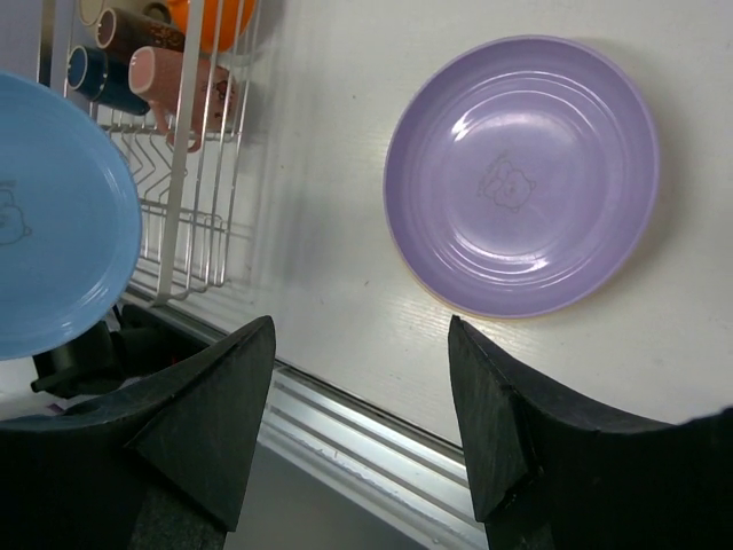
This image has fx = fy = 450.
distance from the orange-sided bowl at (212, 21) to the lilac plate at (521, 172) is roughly 35.4 centimetres
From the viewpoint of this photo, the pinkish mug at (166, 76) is 41.8 centimetres away.
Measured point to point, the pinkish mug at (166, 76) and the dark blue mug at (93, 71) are 15.9 centimetres apart.
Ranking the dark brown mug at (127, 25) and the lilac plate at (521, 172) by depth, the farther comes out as the dark brown mug.
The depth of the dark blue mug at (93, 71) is 50.5 centimetres.
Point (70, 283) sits 32.1 centimetres from the camera.
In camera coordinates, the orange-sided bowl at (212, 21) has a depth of 45.5 centimetres.
